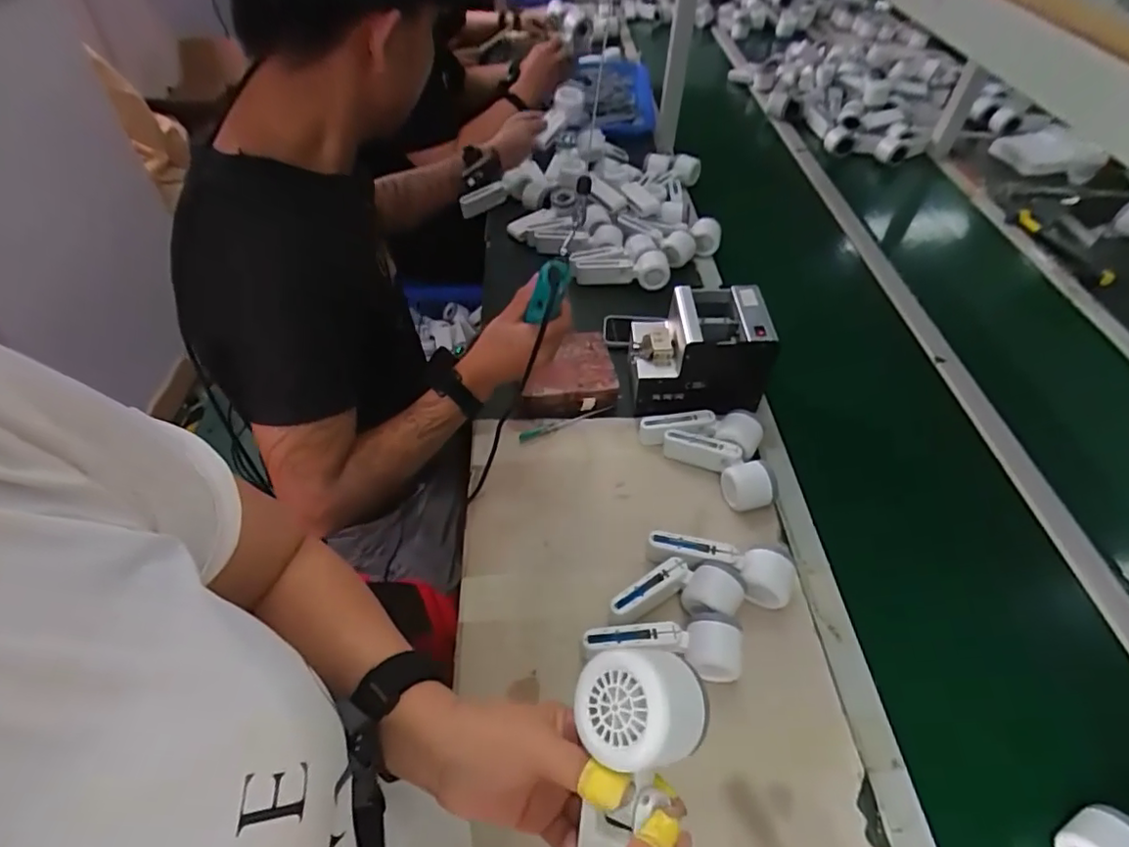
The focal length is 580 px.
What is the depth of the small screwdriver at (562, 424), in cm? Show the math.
Edge pixels: (518, 439), (614, 406)
Physical size across the line of sight ≈ 15.0 cm
Size in the image = √((614 − 518)² + (439 − 406)²) = 102 px
Depth = focal length × physical size / size in the image = 580 × 15.0 / 102 = 85.3 cm
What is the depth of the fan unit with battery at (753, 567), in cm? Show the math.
Edge pixels: (650, 532), (793, 593)
Physical size across the line of sight ≈ 18.5 cm
Size in the image = √((793 − 650)² + (593 − 532)²) = 155 px
Depth = focal length × physical size / size in the image = 580 × 18.5 / 155 = 69.2 cm
